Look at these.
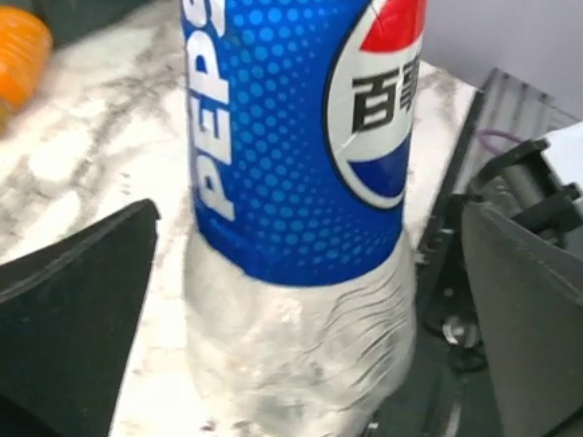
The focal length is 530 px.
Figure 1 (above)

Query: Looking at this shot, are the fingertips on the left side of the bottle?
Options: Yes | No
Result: No
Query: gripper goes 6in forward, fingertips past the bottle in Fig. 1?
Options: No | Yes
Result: No
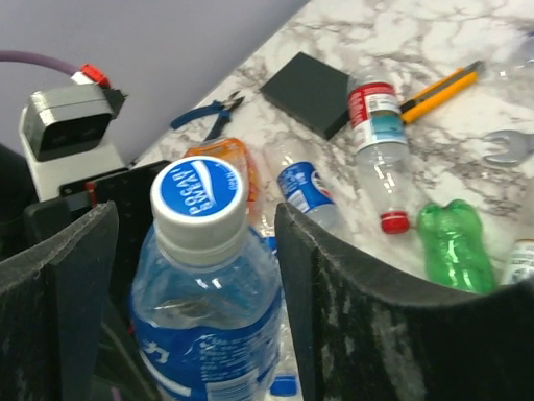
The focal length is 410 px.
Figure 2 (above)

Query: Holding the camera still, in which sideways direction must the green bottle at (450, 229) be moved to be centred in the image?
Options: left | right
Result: left
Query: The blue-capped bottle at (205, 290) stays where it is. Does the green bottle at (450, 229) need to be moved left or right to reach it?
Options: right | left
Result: left
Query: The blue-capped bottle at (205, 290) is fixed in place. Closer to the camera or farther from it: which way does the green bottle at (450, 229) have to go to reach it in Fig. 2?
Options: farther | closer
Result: closer
